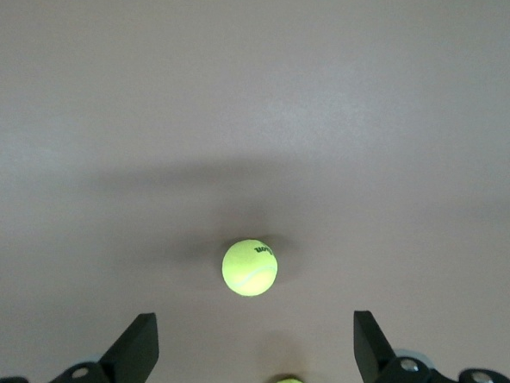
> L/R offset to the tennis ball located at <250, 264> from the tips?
0.7 in left
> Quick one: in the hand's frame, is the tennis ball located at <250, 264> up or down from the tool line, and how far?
1.7 in down
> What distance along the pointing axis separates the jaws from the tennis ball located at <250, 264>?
Approx. 8.3 in
